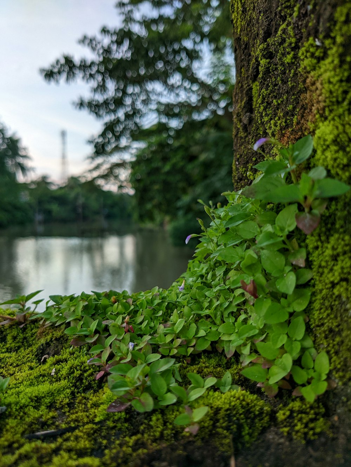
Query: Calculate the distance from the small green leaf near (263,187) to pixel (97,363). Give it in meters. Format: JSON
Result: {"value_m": 0.149}
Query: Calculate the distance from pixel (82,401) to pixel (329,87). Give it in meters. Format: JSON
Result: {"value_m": 0.221}
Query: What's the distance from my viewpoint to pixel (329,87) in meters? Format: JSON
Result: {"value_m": 0.199}
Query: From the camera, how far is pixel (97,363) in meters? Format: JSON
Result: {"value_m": 0.239}
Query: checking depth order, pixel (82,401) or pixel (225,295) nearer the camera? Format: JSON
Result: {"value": "pixel (82,401)"}
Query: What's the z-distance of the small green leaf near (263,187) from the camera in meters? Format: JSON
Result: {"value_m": 0.204}
